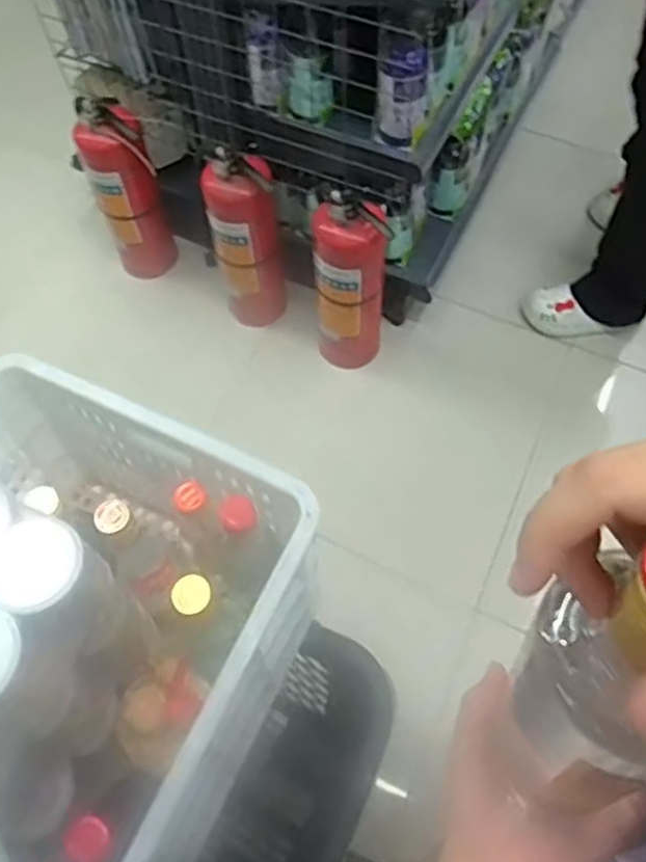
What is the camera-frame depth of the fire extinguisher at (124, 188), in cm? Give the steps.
Edge pixels: (95, 97), (151, 279)
True size across the view: about 38.8 cm
Apparent size = sqrt((151 - 95)^2 + (279 - 97)^2) = 190 px
Focal length: about 760 px
Depth = focal length * true size / apparent size = 760 * 38.8 / 190 = 155.2 cm
